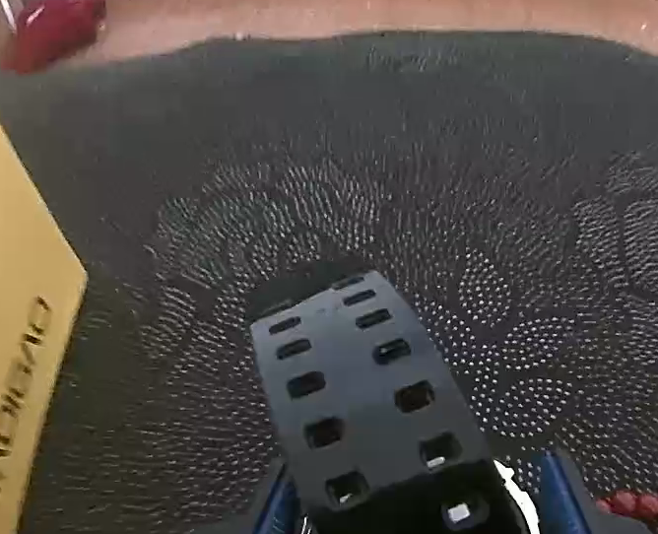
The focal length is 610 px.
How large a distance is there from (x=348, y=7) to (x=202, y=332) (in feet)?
3.811

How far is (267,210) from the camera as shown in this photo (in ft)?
0.763

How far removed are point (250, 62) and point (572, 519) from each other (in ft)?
0.889

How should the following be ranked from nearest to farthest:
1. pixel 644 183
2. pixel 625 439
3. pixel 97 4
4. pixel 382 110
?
1. pixel 625 439
2. pixel 644 183
3. pixel 382 110
4. pixel 97 4

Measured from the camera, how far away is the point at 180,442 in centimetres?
17.8

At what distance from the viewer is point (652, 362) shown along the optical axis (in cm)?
17.4

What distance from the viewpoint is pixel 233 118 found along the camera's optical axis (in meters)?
0.272

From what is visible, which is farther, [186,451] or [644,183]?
[644,183]

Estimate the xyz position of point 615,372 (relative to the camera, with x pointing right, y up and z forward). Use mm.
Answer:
(90, -33, 174)

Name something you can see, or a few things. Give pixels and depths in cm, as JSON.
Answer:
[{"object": "black watch", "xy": [411, 516], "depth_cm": 9.2}]

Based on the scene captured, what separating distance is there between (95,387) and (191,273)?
54mm

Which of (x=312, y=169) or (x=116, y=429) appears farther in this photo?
(x=312, y=169)

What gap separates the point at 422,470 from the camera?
9.5 centimetres

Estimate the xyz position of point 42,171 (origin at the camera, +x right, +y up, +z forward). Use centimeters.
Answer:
(-14.0, 4.8, 27.0)

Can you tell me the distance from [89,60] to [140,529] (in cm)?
128.3

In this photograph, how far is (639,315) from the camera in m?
0.185

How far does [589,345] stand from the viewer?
181mm

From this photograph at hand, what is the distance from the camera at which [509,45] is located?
0.291 m
